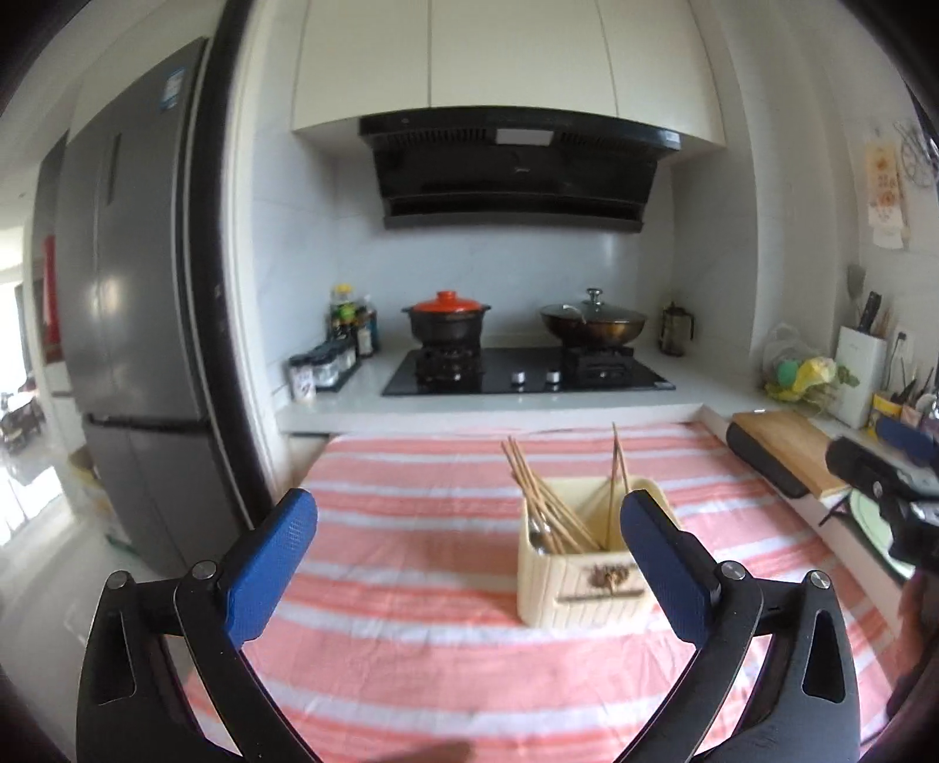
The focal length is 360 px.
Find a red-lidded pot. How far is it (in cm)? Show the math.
Pixel: (448, 318)
Opposite edges: (409, 318), (482, 318)
Size in the image = 482 - 409 = 73 px
Physical size: about 19.6 cm
Depth = focal length * physical size / size in the image = 360 * 19.6 / 73 = 96.7 cm
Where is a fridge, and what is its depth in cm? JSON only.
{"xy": [203, 475], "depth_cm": 75.8}
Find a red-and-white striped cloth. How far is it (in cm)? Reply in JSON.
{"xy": [396, 645], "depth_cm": 30.6}
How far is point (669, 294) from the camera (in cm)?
120.8
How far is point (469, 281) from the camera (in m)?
1.220
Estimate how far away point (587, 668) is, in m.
0.267
